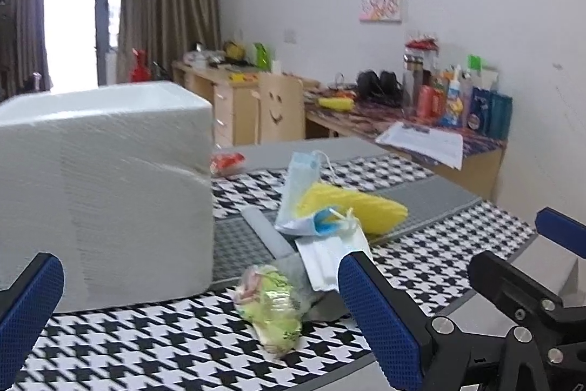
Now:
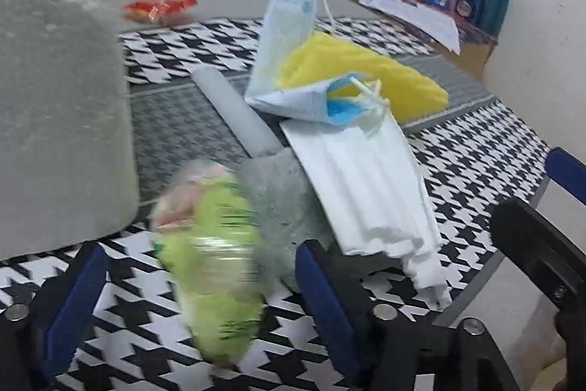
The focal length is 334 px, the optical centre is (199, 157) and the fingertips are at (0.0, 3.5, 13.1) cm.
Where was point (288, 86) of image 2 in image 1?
[298, 217]
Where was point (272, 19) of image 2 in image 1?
[292, 174]
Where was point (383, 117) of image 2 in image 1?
[355, 230]
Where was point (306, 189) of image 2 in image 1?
[304, 272]
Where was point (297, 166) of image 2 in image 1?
[300, 261]
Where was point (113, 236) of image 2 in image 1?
[195, 297]
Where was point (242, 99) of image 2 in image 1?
[273, 227]
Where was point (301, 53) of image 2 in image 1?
[307, 196]
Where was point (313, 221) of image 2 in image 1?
[307, 288]
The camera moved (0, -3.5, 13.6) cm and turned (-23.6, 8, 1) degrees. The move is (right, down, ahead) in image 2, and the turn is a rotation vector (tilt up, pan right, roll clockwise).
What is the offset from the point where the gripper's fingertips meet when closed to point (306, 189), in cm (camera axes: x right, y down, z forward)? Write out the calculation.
In image 1: (304, 272)
Lens distortion: too large to triangulate
Depth by eye ≈ 15.3 cm
Right of the camera ≈ 5.1 cm
Down from the camera ≈ 1.5 cm
From the fingertips = (right, down, depth) - fingertips = (5.1, 1.5, 15.3) - (0.0, 3.5, 13.1) = (5.1, -2.0, 2.2) cm
Between the fingers? no
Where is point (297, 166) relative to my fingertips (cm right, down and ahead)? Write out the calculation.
In image 1: (300, 261)
Lens distortion: too large to triangulate
Depth by eye ≈ 16.3 cm
Right of the camera = (x - centre x) · depth / focal length = (297 - 199) · 16.3 / 334 = 4.8 cm
Down from the camera = (y - centre y) · depth / focal length = (166 - 157) · 16.3 / 334 = 0.4 cm
From the fingertips = (right, down, depth) - fingertips = (4.8, 0.4, 16.3) - (0.0, 3.5, 13.1) = (4.8, -3.1, 3.2) cm
Between the fingers? no
